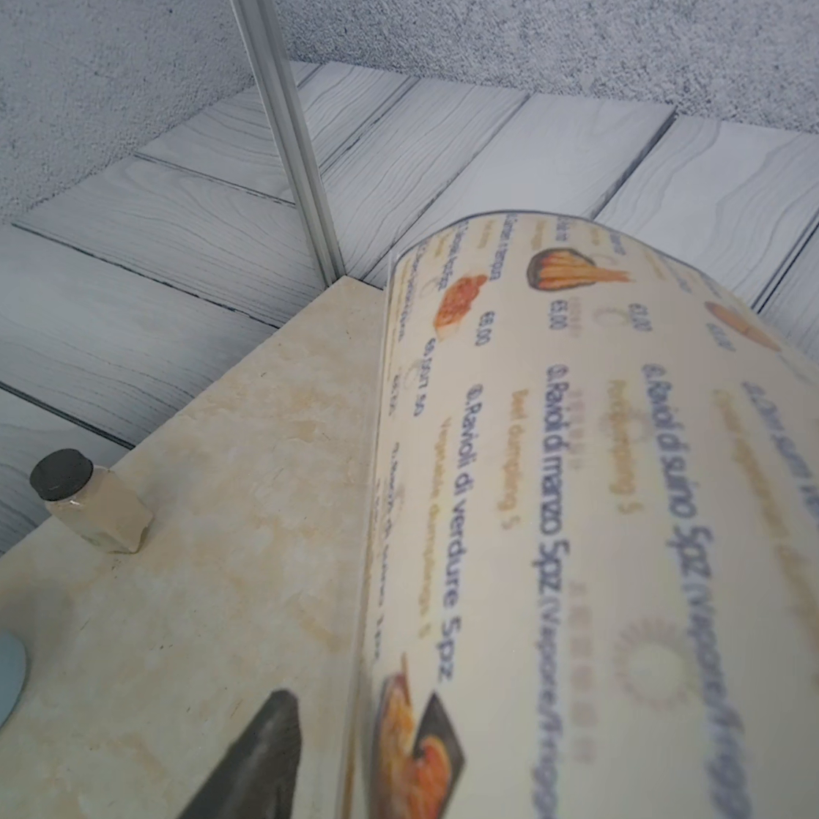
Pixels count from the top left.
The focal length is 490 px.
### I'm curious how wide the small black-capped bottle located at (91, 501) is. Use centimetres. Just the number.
5.6

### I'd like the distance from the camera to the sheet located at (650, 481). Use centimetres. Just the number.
8.0

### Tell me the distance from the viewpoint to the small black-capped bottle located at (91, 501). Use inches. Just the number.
15.8

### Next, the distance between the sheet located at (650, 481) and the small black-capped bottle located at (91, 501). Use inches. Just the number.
17.8

